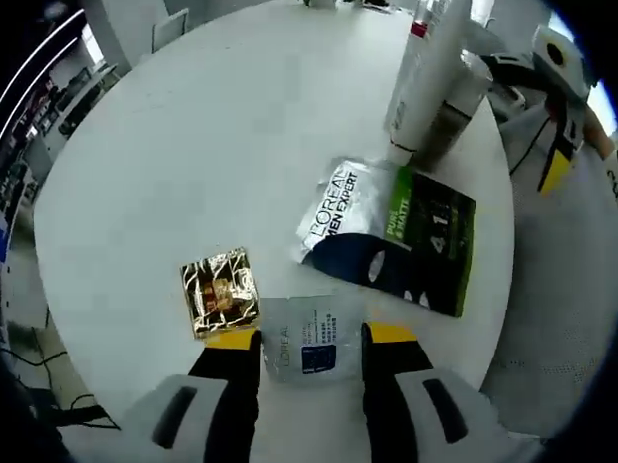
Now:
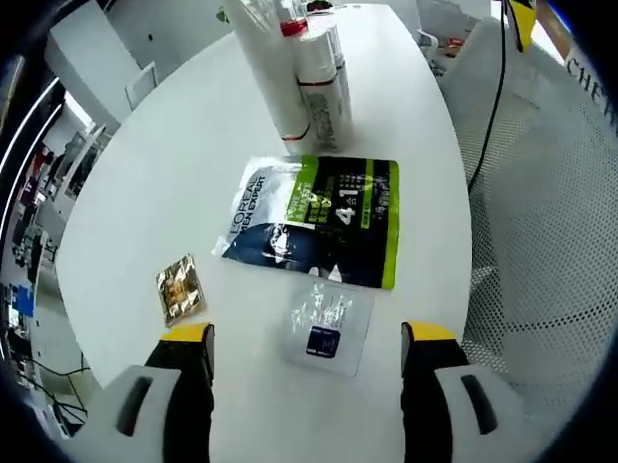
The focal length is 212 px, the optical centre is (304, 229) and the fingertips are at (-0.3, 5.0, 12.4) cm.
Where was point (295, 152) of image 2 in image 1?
[391, 159]
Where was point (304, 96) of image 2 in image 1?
[439, 117]
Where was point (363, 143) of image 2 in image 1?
[444, 169]
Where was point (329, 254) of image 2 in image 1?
[418, 279]
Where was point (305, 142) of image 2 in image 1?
[408, 154]
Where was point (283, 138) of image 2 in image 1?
[396, 144]
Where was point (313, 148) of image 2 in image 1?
[409, 161]
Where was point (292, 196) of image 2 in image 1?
[389, 209]
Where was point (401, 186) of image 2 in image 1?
[476, 225]
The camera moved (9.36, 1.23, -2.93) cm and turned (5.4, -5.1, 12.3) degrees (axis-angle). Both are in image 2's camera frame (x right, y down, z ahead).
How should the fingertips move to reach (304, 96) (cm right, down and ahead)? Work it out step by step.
Match in image 1: (439, 117)
Lens distortion: too large to triangulate
Depth ~ 14.9 cm
Right of the camera ~ 0.0 cm
Down from the camera ~ -10.9 cm
Offset = (right, down, depth) - fingertips = (0.0, -10.9, 14.9) - (-0.3, 5.0, 12.4) = (0.3, -15.9, 2.5) cm
Between the fingers? no
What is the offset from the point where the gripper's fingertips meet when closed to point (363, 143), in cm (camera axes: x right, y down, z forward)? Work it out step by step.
Match in image 1: (444, 169)
Lens distortion: too large to triangulate
Depth ~ 20.4 cm
Right of the camera ~ 6.2 cm
Down from the camera ~ -9.0 cm
Offset = (right, down, depth) - fingertips = (6.2, -9.0, 20.4) - (-0.3, 5.0, 12.4) = (6.5, -14.0, 8.0) cm
Between the fingers? no
